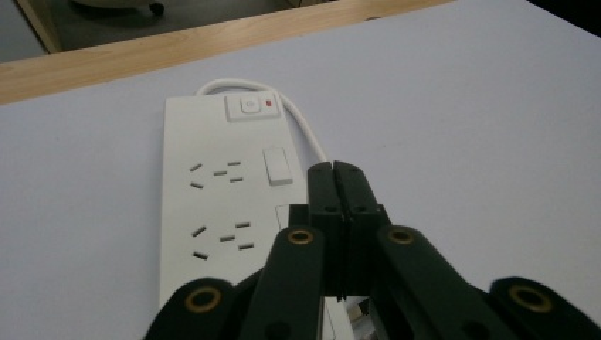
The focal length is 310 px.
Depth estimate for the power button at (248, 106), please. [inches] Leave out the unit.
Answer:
8.8
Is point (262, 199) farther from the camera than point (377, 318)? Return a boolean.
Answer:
True
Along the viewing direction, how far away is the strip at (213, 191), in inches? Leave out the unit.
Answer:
7.1
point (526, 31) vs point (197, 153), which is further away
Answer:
point (526, 31)
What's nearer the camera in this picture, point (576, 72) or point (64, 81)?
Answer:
point (64, 81)
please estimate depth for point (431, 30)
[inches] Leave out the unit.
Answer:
15.2
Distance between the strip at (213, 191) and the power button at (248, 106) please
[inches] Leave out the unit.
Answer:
2.9
